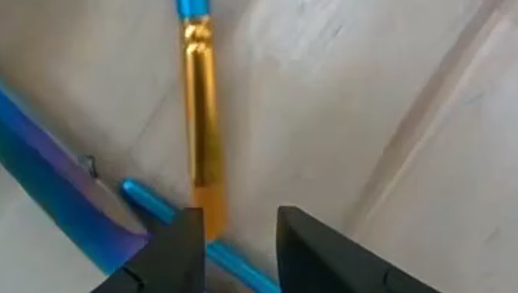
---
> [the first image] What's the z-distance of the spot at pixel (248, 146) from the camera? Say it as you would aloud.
one hundred seventeen millimetres
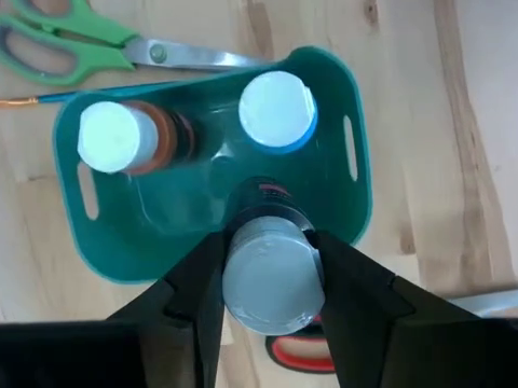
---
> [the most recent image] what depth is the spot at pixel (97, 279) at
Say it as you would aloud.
two hundred forty-eight millimetres
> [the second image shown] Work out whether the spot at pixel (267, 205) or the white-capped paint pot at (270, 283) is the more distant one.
the spot at pixel (267, 205)
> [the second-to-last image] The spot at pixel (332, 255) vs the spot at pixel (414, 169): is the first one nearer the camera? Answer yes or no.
yes
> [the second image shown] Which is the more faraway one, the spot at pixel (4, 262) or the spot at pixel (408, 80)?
the spot at pixel (4, 262)
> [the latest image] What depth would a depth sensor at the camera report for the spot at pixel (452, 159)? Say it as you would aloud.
two hundred twenty-one millimetres
